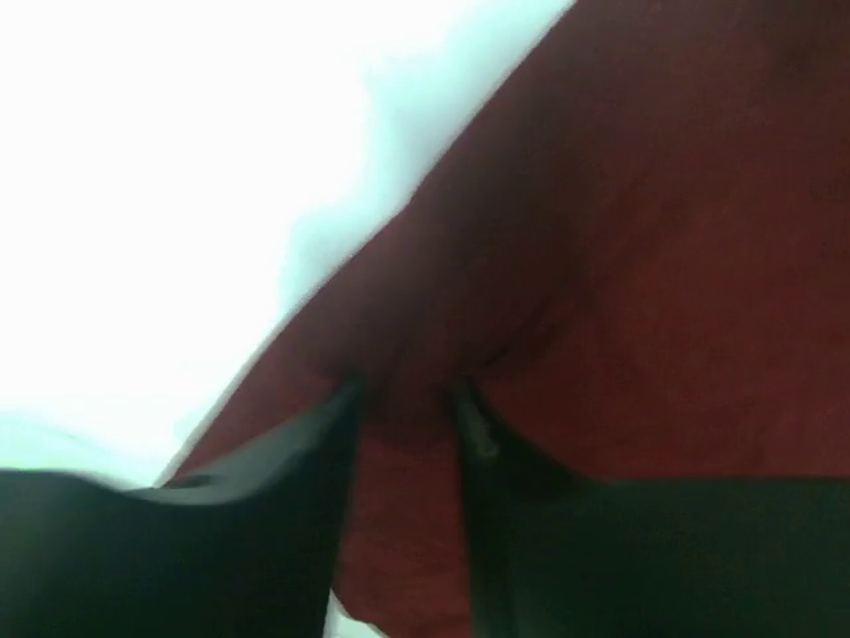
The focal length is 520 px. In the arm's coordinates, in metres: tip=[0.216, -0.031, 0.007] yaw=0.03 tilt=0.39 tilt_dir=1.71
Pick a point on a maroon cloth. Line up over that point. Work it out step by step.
Maroon cloth: at (664, 239)
Where the gripper would land: (403, 382)
Offset right in the image ≈ 0.063 m
Offset up in the image ≈ 0.045 m
Image right, in the arm's axes = (cos(yaw), sin(yaw)) = (cos(0.03), sin(0.03)) = (1.000, 0.030)
Image up, in the arm's axes = (-sin(yaw), cos(yaw)) = (-0.030, 1.000)
Move = offset right * image right + offset up * image up = 0.063 * (1.000, 0.030) + 0.045 * (-0.030, 1.000) = (0.062, 0.047) m
Target = tip + move = (0.216, -0.031) + (0.062, 0.047) = (0.278, 0.016) m
Length of the move = sqrt(0.062^2 + 0.047^2) = 0.078 m
Already lined up (within 0.02 m)? 0.078 >= 0.02, so no
